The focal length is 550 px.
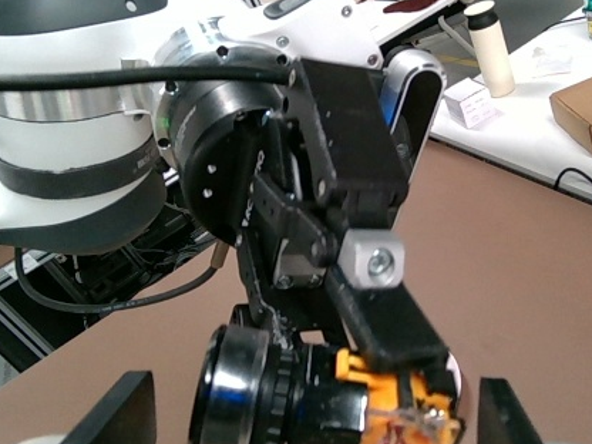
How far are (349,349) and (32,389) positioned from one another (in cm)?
110.7

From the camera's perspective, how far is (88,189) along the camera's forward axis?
0.33m

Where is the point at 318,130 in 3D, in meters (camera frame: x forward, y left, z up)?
(0.221, -0.009, 0.037)

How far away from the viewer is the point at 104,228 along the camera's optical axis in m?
0.34

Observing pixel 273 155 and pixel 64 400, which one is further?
pixel 64 400

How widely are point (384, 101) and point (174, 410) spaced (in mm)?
765

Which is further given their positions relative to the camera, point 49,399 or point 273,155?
point 49,399

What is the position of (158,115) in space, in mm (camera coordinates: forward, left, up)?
(300, 72, 57)

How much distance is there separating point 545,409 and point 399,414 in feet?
1.71

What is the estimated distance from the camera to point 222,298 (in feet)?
3.56

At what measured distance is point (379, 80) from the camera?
0.879 ft

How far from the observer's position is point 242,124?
0.873 feet

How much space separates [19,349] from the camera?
1.71 meters

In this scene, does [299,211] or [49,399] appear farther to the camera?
[49,399]

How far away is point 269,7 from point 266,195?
0.12m

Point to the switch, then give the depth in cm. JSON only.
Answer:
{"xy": [328, 407], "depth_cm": 19.0}

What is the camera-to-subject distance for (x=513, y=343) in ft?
2.31

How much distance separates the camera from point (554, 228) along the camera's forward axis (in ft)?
2.71
